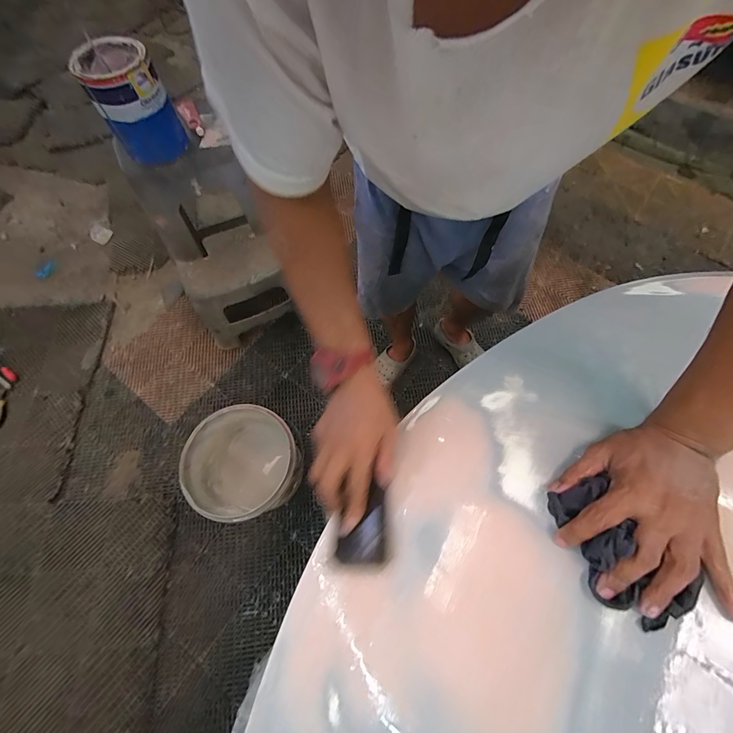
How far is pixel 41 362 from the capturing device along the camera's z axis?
1299mm

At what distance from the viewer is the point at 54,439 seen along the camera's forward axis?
118.0 cm

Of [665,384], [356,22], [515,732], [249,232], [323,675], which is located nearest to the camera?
[356,22]

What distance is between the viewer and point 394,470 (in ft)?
1.434

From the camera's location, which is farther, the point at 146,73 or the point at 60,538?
the point at 60,538

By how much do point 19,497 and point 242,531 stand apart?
0.737 metres

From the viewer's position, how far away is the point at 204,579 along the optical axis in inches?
40.64

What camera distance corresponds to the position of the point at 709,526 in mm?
306

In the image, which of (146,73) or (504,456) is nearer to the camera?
(504,456)

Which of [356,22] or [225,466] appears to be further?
[225,466]

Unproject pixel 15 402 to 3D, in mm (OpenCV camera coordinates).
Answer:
(-1299, 133, 1244)

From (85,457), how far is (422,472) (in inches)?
50.95

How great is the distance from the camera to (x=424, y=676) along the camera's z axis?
320mm

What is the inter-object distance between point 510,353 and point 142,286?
1.590 m

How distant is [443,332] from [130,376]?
1.238 metres

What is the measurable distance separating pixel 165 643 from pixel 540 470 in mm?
1182

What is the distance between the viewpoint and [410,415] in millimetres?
485

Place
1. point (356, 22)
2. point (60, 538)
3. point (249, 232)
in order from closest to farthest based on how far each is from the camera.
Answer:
point (356, 22)
point (60, 538)
point (249, 232)

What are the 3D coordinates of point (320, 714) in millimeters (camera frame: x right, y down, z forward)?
(-45, 342, 331)

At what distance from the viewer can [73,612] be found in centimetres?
97.9

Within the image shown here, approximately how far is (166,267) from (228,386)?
2.296 feet

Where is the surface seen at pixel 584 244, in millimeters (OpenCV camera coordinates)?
(1011, -567, 1556)

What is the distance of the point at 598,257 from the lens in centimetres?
152.9
